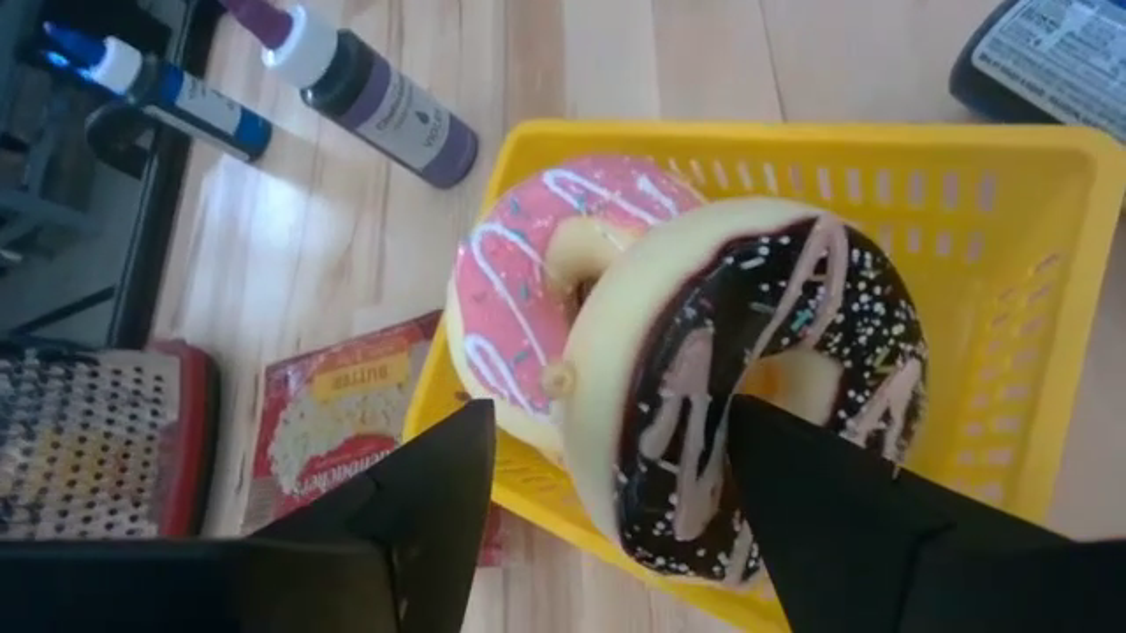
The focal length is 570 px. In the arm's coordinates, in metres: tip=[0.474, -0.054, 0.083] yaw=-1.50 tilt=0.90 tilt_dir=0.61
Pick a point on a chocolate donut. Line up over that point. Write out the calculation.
Chocolate donut: at (697, 334)
Spot straight below the gripper: (619, 421)
Offset right in the image ≈ 0.020 m
Offset up in the image ≈ 0.011 m
Image right, in the arm's axes = (cos(yaw), sin(yaw)) = (cos(-1.50), sin(-1.50)) = (0.071, -0.997)
Image up, in the arm's axes = (-sin(yaw), cos(yaw)) = (0.997, 0.071)
Move = offset right × image right + offset up × image up = 0.020 × (0.071, -0.997) + 0.011 × (0.997, 0.071) = (0.012, -0.019) m
Target = tip + move = (0.474, -0.054) + (0.012, -0.019) = (0.486, -0.073) m
Distance to move = √(0.012² + (-0.019)²) = 0.022 m
Lined up before moving (within 0.02 m)? 0.022 ≥ 0.02, so no
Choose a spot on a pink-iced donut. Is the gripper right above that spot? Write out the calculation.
Pink-iced donut: at (526, 301)
Spot straight below the gripper: (619, 421)
Offset right in the image ≈ -0.032 m
Offset up in the image ≈ 0.037 m
Image right, in the arm's axes = (cos(yaw), sin(yaw)) = (cos(-1.50), sin(-1.50)) = (0.071, -0.997)
Image up, in the arm's axes = (-sin(yaw), cos(yaw)) = (0.997, 0.071)
Move = offset right × image right + offset up × image up = -0.032 × (0.071, -0.997) + 0.037 × (0.997, 0.071) = (0.035, 0.035) m
Target = tip + move = (0.474, -0.054) + (0.035, 0.035) = (0.509, -0.019) m
Distance to move = √(0.035² + 0.035²) = 0.049 m
Lined up (within 0.02 m)? 0.049 ≥ 0.02, so no
